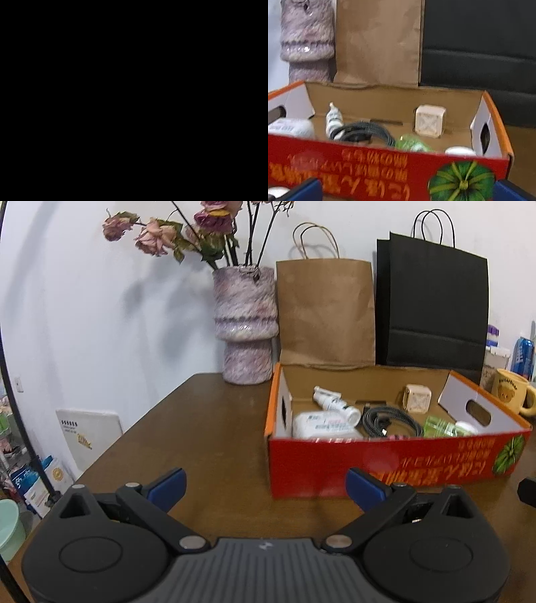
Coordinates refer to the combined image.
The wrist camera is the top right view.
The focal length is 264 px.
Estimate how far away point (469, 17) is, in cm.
43.1
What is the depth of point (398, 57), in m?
0.52
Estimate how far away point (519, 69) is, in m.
0.43
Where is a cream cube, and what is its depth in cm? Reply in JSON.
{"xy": [430, 120], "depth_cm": 39.7}
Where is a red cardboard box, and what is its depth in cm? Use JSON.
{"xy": [372, 174], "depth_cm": 22.7}
